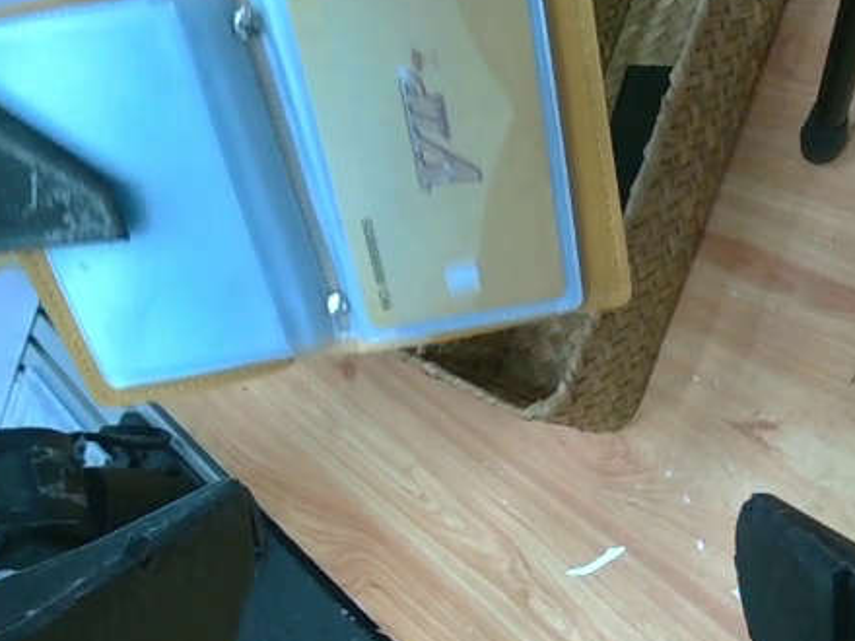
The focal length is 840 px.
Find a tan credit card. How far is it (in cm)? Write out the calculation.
Pixel: (410, 32)
Edge pixels: (327, 157), (545, 121)
Apparent span = √((545 - 327)² + (157 - 121)²) = 221 px
Actual span ≈ 5.5 cm
Distance from the camera = focal length · actual span / apparent span = 840 · 5.5 / 221 = 20.9 cm
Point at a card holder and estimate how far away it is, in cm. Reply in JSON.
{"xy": [302, 100], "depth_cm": 19.9}
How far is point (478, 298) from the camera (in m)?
0.226
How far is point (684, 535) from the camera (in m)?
0.373
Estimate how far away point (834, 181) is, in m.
0.348
